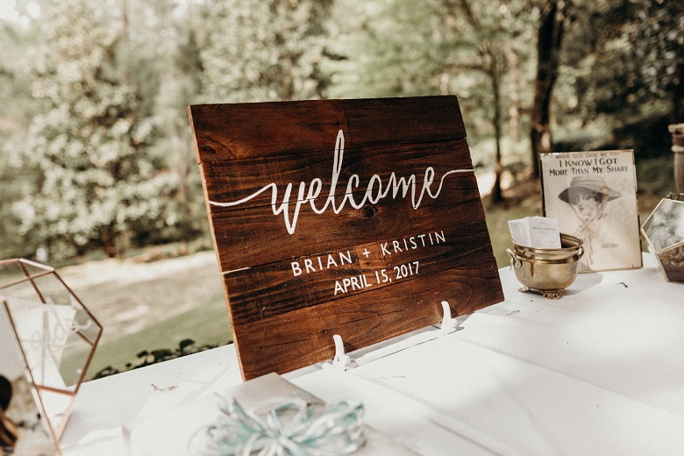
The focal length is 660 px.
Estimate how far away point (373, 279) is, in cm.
127.7
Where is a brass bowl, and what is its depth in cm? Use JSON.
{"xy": [547, 266], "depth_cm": 142.4}
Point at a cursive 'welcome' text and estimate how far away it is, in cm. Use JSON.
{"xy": [348, 195], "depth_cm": 127.8}
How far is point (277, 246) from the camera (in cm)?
118.9
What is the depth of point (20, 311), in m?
0.965
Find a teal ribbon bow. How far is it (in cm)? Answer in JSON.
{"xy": [284, 431], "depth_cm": 87.9}
